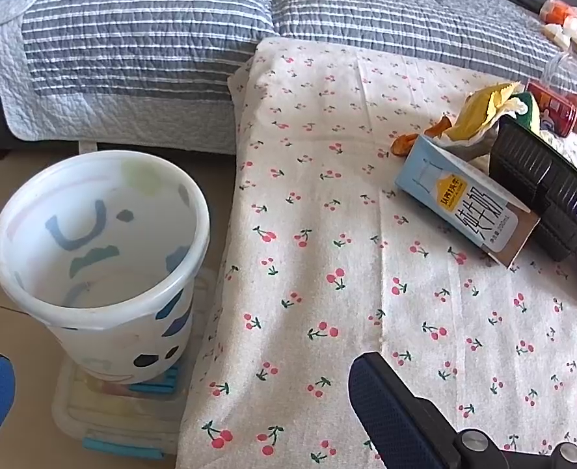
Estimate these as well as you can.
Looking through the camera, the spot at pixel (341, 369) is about 9.1 in away.
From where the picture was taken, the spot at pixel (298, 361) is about 9.2 in away.
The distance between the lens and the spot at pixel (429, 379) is 9.1 in.
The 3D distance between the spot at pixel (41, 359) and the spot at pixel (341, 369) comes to 20.1 in.
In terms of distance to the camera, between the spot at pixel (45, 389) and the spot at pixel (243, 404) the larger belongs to the spot at pixel (45, 389).
